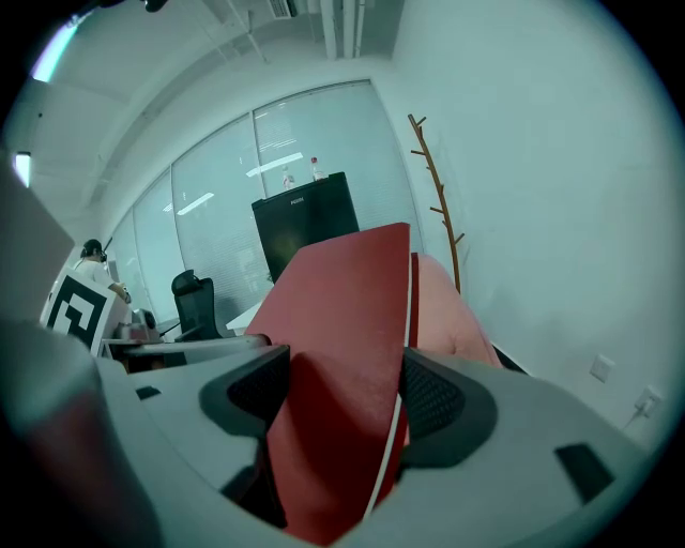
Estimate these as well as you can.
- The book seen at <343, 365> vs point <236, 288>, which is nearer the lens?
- the book seen at <343, 365>
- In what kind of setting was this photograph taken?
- The photograph was taken indoors, in what appears to be an office with white walls and large glass panels.
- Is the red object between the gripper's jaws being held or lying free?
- Held by the gripper
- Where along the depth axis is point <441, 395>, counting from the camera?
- 48 mm
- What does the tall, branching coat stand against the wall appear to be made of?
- Wood
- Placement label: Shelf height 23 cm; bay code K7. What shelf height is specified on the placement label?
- The specified shelf height is 23 cm.
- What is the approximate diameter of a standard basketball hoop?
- About 46 centimetres (18 inches)
